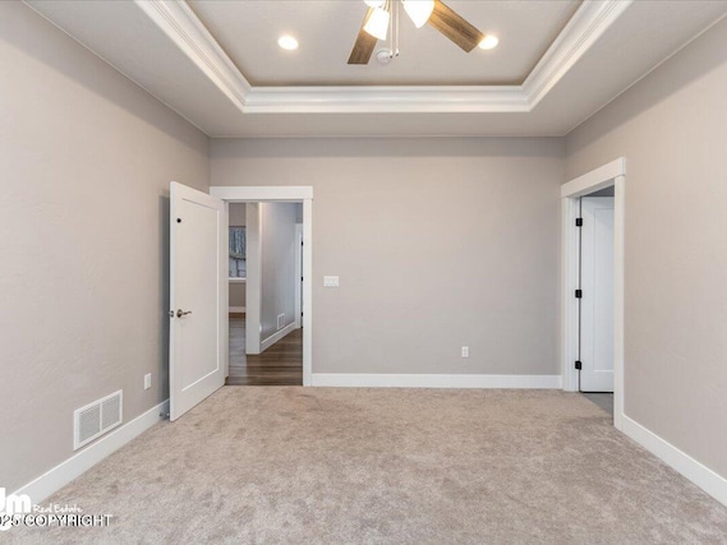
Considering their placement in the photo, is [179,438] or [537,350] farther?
[537,350]

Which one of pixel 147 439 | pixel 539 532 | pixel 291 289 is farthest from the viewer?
pixel 291 289

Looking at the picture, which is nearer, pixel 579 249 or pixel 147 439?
pixel 147 439

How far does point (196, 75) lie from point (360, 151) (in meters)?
1.67

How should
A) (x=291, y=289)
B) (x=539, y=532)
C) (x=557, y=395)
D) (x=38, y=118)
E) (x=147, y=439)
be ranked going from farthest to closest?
1. (x=291, y=289)
2. (x=557, y=395)
3. (x=147, y=439)
4. (x=38, y=118)
5. (x=539, y=532)

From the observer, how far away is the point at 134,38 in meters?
2.25

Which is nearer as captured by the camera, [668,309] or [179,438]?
[668,309]

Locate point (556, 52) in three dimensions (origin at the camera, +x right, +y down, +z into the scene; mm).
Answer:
(1353, -1537, 2479)

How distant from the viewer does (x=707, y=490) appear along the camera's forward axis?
198 cm

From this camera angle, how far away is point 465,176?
12.3 feet

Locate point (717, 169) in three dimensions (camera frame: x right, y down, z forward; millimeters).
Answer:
(2003, -586, 1960)

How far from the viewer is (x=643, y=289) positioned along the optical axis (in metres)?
2.55

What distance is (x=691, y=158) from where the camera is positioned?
6.98 feet

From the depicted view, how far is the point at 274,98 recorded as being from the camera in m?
3.22

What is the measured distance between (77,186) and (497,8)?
2782 mm

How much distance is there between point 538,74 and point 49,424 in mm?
3994

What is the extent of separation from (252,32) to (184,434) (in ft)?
9.55

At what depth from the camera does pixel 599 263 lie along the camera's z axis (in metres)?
3.55

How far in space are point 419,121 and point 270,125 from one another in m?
1.43

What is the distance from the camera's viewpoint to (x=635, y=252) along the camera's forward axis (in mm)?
2630

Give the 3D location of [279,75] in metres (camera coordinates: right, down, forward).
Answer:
(-0.68, -1.61, 3.02)

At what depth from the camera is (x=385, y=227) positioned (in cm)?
384

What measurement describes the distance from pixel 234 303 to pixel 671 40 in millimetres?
9144
